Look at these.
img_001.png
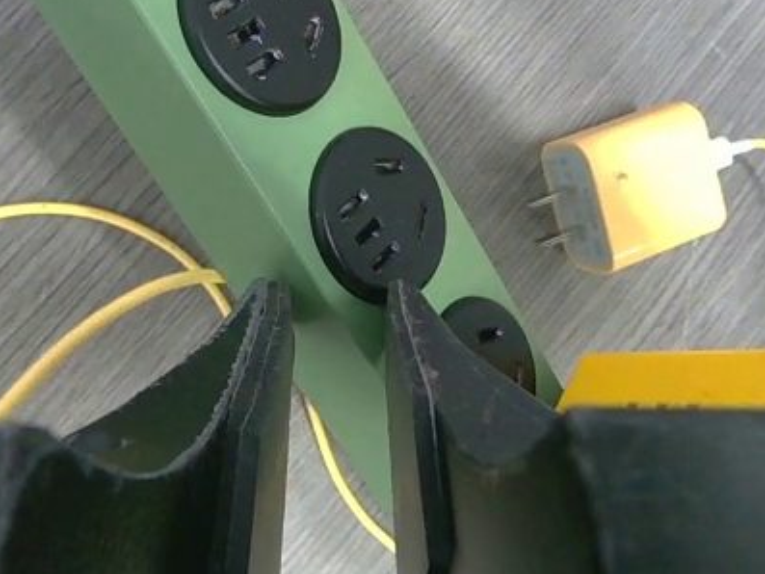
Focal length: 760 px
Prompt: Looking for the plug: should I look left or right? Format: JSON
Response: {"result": "right"}

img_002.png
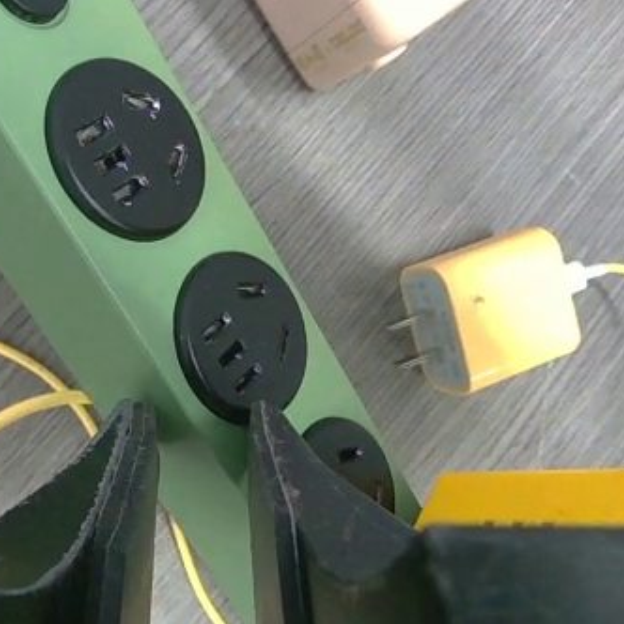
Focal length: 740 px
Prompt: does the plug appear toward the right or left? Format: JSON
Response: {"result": "right"}

